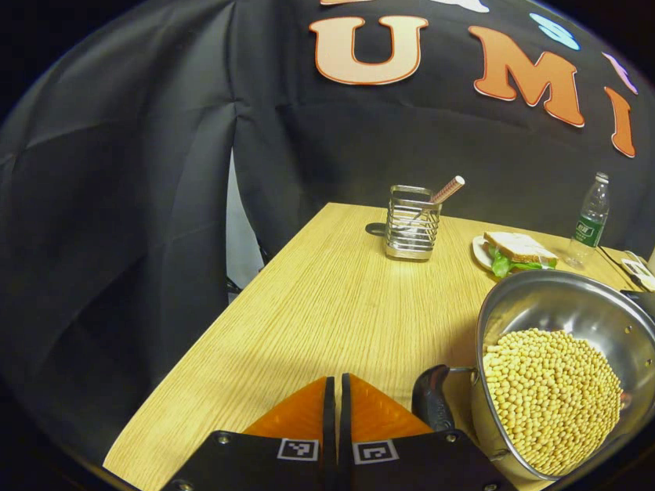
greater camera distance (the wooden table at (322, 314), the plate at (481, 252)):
The plate.
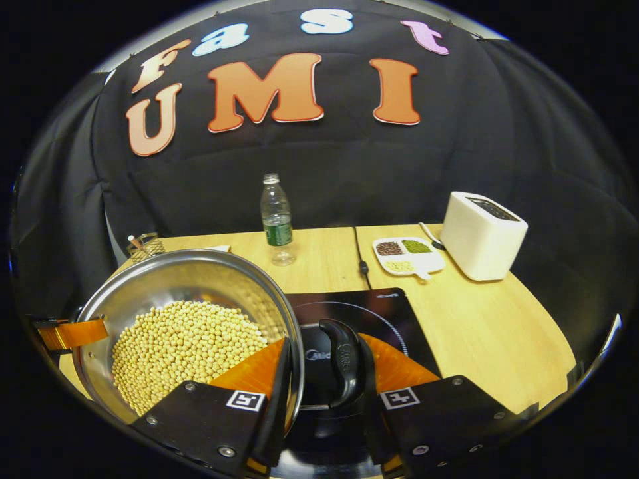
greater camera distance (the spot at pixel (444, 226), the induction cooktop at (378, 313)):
The spot at pixel (444, 226).
